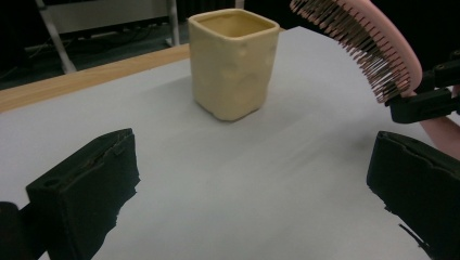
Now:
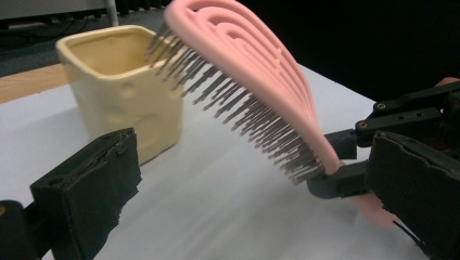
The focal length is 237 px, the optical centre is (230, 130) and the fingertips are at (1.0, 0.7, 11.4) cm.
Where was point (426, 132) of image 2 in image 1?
out of view
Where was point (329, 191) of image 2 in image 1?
[410, 114]
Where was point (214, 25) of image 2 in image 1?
out of view
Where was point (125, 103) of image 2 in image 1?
[239, 61]
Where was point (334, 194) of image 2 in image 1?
[414, 117]
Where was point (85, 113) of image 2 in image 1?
[196, 77]
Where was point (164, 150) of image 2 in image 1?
[252, 111]
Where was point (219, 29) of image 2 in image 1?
out of view
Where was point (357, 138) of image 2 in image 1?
[435, 77]
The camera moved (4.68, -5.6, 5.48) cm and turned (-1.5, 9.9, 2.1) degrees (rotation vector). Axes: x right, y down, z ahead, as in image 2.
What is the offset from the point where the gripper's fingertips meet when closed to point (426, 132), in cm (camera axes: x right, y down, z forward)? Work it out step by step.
In image 1: out of view, so can't triangulate
Estimated depth ≈ 15.8 cm
Right of the camera ≈ 13.3 cm
Down from the camera ≈ 0.1 cm
Offset = (right, down, depth) - fingertips = (13.3, 0.1, 15.8) - (1.0, 0.7, 11.4) = (12.3, -0.6, 4.4) cm
Would closing now pinch that exact spot? no
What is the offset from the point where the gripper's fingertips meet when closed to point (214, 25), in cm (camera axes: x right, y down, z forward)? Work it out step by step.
In image 1: out of view, so can't triangulate
Estimated depth ≈ 9.9 cm
Right of the camera = (x - centre x) * depth / focal length = (214 - 230) * 9.9 / 237 = -0.7 cm
Down from the camera = (y - centre y) * depth / focal length = (25 - 130) * 9.9 / 237 = -4.4 cm
Offset = (right, down, depth) - fingertips = (-0.7, -4.4, 9.9) - (1.0, 0.7, 11.4) = (-1.7, -5.1, -1.5) cm
Would closing now pinch that exact spot? no
